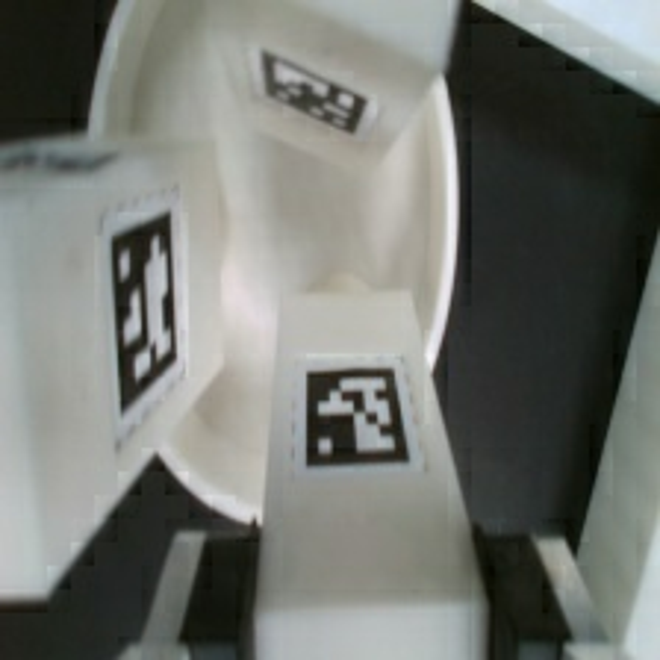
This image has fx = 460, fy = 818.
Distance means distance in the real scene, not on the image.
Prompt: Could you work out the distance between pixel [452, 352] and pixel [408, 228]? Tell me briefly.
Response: It's about 3 centimeters.

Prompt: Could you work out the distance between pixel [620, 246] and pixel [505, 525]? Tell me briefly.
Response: It's about 7 centimeters.

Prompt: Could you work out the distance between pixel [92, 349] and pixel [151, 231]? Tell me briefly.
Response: It's about 2 centimeters.

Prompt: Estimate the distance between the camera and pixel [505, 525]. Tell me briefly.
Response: I'd estimate 18 centimeters.

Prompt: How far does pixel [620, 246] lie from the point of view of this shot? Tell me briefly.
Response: 16 centimeters.

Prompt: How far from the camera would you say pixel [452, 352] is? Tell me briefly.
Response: About 17 centimeters.

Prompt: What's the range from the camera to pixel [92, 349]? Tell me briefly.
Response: Its depth is about 9 centimeters.

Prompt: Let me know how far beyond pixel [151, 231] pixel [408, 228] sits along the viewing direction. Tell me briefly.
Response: Pixel [408, 228] is 4 centimeters farther back.

